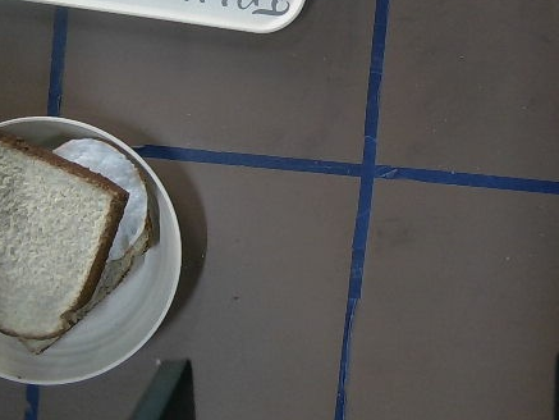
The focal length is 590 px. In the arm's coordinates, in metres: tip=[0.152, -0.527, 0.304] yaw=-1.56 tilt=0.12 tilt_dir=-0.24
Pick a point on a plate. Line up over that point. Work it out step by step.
Plate: at (114, 331)
Spot straight below the gripper: (331, 232)
Gap right in the image ≈ -0.168 m
Gap up in the image ≈ -0.071 m
Image right, in the arm's axes = (cos(yaw), sin(yaw)) = (cos(-1.56), sin(-1.56)) = (0.011, -1.000)
Image up, in the arm's axes = (-sin(yaw), cos(yaw)) = (1.000, 0.011)
Move = gap right * image right + gap up * image up = -0.168 * (0.011, -1.000) + (-0.071) * (1.000, 0.011) = (-0.073, 0.167) m
New position = tip + move = (0.152, -0.527) + (-0.073, 0.167) = (0.079, -0.360) m
Length of the move = sqrt((-0.073)^2 + 0.167^2) = 0.182 m
Already lined up (within 0.02 m)? 0.182 >= 0.02, so no
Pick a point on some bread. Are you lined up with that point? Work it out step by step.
Bread: at (40, 226)
Spot straight below the gripper: (331, 232)
Gap right in the image ≈ -0.206 m
Gap up in the image ≈ 0.014 m
Image right, in the arm's axes = (cos(yaw), sin(yaw)) = (cos(-1.56), sin(-1.56)) = (0.011, -1.000)
Image up, in the arm's axes = (-sin(yaw), cos(yaw)) = (1.000, 0.011)
Move = gap right * image right + gap up * image up = -0.206 * (0.011, -1.000) + 0.014 * (1.000, 0.011) = (0.012, 0.206) m
New position = tip + move = (0.152, -0.527) + (0.012, 0.206) = (0.164, -0.321) m
Length of the move = sqrt(0.012^2 + 0.206^2) = 0.206 m
Lined up (within 0.02 m)? 0.206 >= 0.02, so no
